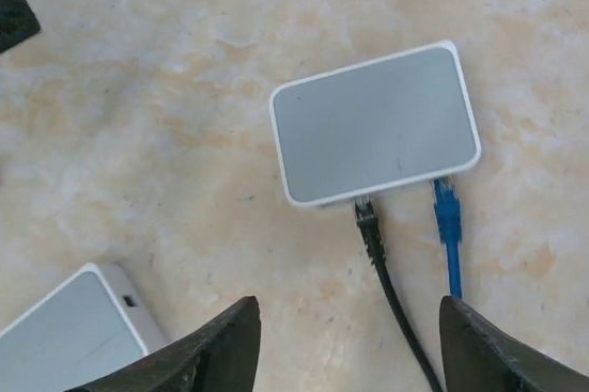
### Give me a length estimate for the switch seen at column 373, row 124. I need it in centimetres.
approx. 10.3 centimetres

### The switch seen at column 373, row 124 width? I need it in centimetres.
approx. 7.0 centimetres

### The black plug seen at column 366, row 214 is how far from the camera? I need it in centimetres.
approx. 24.3 centimetres

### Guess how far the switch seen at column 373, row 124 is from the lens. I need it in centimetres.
approx. 24.1 centimetres

